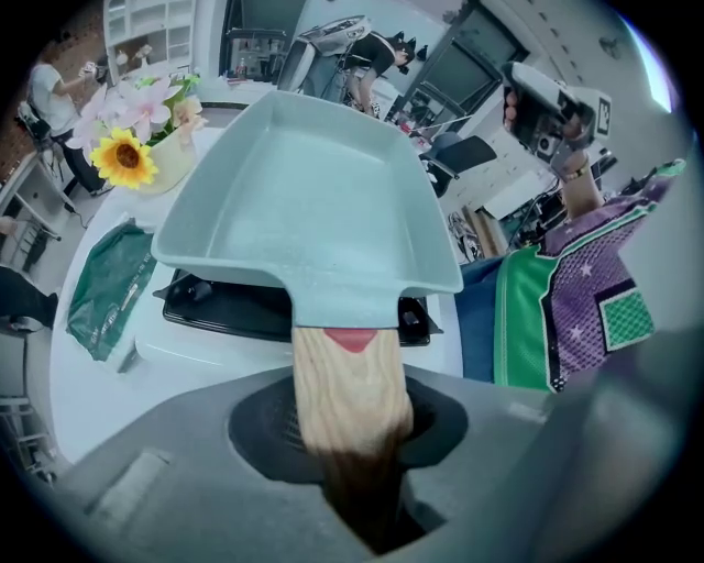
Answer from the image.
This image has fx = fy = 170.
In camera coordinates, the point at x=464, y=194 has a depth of 192.8 cm.
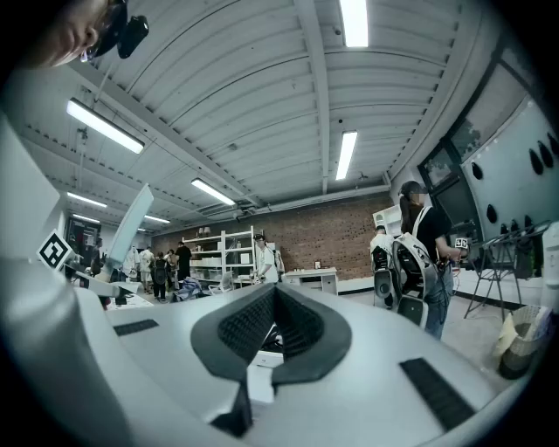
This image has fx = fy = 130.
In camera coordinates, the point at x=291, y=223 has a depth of 386.1 cm.
